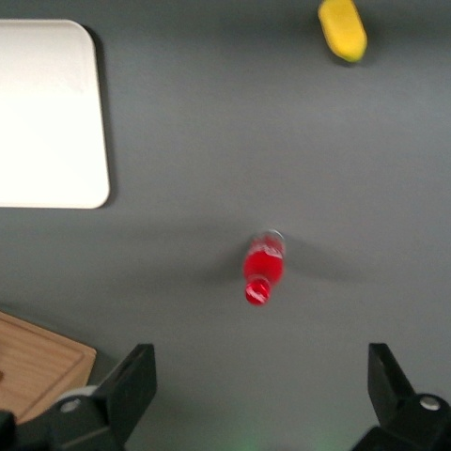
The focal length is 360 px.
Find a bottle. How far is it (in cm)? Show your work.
Location: (264, 260)
Edge pixels: (243, 267), (283, 267)
Size in pixels = 283 - 243 = 40 px
Physical size: about 5.3 cm
Depth = focal length * physical size / size in pixels = 360 * 5.3 / 40 = 47.7 cm
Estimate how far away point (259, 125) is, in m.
0.532
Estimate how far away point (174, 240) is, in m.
0.579
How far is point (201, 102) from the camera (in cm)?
52.7
